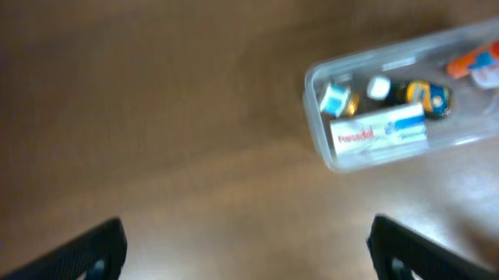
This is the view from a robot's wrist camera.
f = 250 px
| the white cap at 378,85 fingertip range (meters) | 0.35 |
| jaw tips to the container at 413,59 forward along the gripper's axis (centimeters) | 34 |
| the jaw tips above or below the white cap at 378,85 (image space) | below |
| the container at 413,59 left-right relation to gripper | right |
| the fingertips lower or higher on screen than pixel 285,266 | higher |
